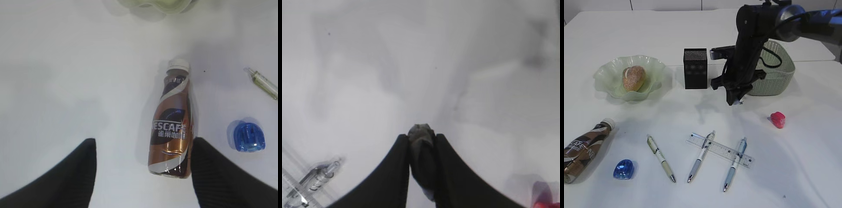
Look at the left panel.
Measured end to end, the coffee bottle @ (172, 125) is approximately 16.1 centimeters.
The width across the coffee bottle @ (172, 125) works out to 5.2 centimeters.
